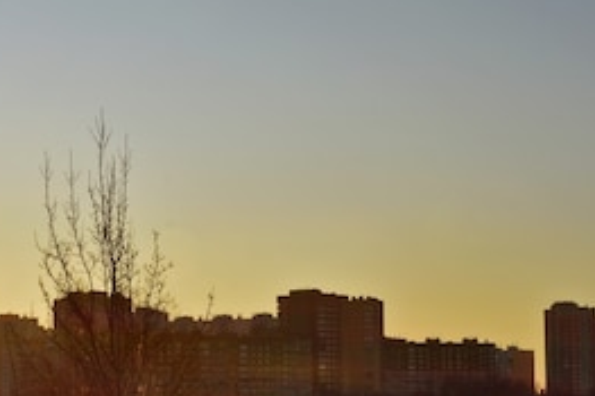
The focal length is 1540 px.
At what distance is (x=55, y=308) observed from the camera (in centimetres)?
1187

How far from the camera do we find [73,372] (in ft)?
37.3

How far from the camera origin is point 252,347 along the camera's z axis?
4363cm

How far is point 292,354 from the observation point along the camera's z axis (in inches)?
2779

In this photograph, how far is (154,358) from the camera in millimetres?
11730

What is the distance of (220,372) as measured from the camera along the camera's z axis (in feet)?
47.7

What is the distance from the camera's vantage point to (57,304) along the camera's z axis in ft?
39.1

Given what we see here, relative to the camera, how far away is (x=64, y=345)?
38.0ft

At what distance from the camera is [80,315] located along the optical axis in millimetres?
11565
